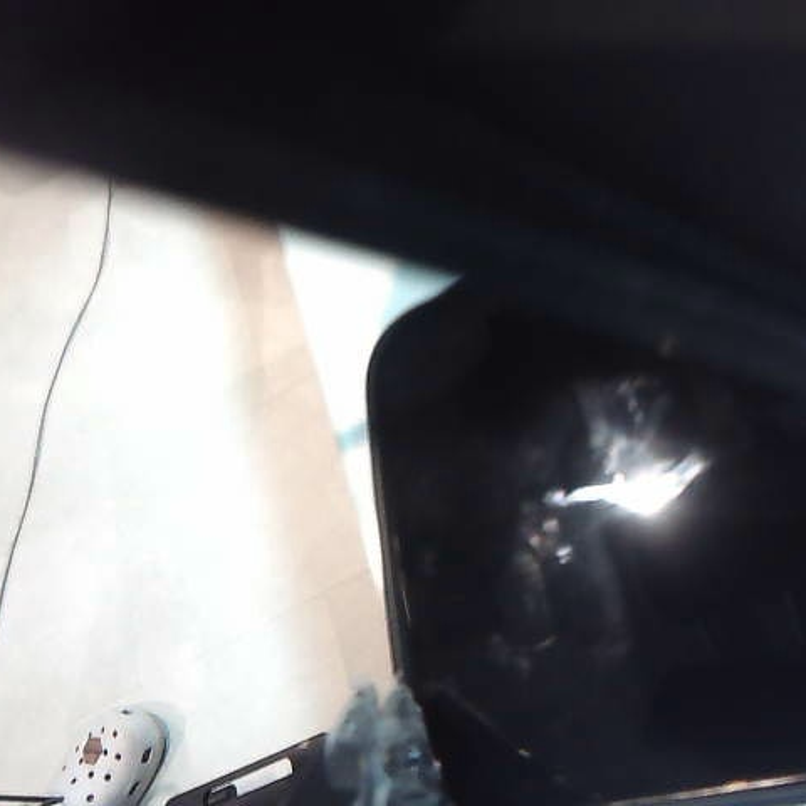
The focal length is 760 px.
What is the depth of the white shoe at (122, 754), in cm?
89.7
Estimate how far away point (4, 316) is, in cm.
141.5
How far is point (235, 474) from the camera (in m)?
1.073
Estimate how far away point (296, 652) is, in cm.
94.5
